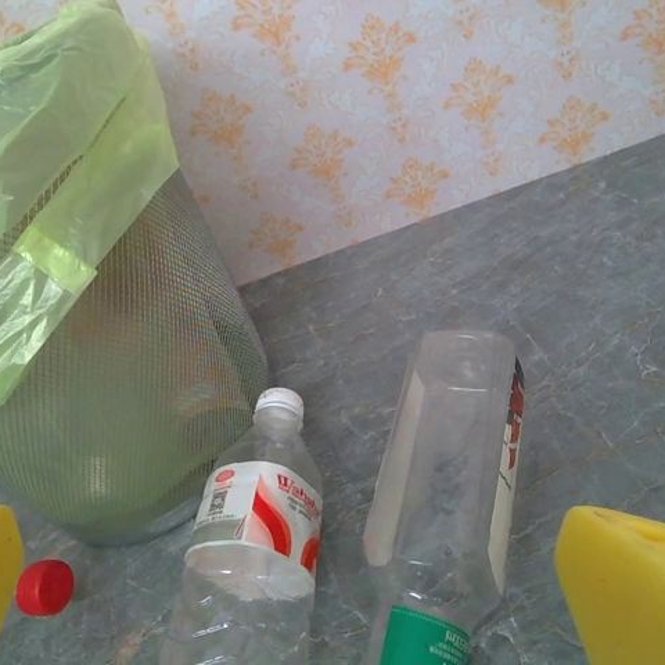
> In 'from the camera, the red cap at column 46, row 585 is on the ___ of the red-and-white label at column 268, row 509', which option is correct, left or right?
left
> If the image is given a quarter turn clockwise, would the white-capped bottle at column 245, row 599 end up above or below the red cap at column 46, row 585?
below
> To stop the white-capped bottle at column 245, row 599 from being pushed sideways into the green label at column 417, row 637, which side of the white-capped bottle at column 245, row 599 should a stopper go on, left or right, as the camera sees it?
right
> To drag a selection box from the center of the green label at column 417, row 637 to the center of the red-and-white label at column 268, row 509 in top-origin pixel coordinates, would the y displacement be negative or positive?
negative
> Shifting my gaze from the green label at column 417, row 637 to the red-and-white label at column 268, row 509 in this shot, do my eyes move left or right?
left
